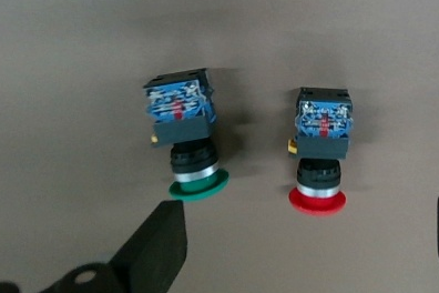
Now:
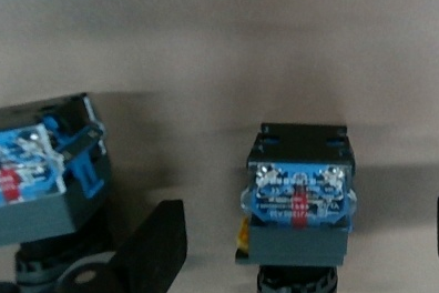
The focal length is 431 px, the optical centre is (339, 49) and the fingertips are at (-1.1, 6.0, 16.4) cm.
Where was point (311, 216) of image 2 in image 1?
[330, 131]
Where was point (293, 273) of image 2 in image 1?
[318, 163]
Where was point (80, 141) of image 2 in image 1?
[206, 92]
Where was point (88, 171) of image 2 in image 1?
[210, 109]
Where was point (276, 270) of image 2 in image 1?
[309, 160]
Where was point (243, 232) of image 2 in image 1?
[292, 141]
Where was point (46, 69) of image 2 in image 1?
[186, 54]
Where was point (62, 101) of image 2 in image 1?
[197, 71]
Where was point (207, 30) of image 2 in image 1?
[272, 33]
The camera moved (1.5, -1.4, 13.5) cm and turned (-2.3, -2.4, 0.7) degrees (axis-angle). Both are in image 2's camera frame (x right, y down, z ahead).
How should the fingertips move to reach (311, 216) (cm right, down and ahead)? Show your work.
Same point in image 1: (330, 131)
Lens distortion: small
Without the rotation = (330, 131) rotated by (2.3, 2.4, -0.7) degrees = (349, 113)
Disparity in y = 113 - 216 = -103 px
Pixels from centre = 113 - 49 = 64 px
Depth = (focal length * move down - pixels from centre * move ahead) / disparity = (431 * (-1.4) - 64 * 13.5) / (-103) = (-603.4 - 864) / (-103) = -1467.4 / (-103) = 14.2 cm
Right of the camera = (x - centre x) * depth / focal length = (311 - 339) * 14.2 / 431 = -0.9 cm
Down from the camera = (y - centre y) * depth / focal length = (216 - 49) * 14.2 / 431 = 5.5 cm
Offset = (right, down, depth) - fingertips = (-0.9, 5.5, 14.2) - (-1.1, 6.0, 16.4) = (0.2, -0.5, -2.2) cm
Is that point where the fingertips would close? yes
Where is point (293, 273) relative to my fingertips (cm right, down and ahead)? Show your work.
Same point in image 1: (318, 163)
Lens distortion: small
Without the rotation = (318, 163) rotated by (2.3, 2.4, -0.7) degrees = (337, 145)
Disparity in y = 145 - 273 = -128 px
Pixels from centre = 145 - 49 = 96 px
Depth = (focal length * move down - pixels from centre * move ahead) / disparity = (431 * (-1.4) - 96 * 13.5) / (-128) = (-603.4 - 1296) / (-128) = -1899.4 / (-128) = 14.8 cm
Right of the camera = (x - centre x) * depth / focal length = (293 - 339) * 14.8 / 431 = -1.6 cm
Down from the camera = (y - centre y) * depth / focal length = (273 - 49) * 14.8 / 431 = 7.7 cm
Offset = (right, down, depth) - fingertips = (-1.6, 7.7, 14.8) - (-1.1, 6.0, 16.4) = (-0.5, 1.7, -1.6) cm
Is that point where the fingertips would close? maybe
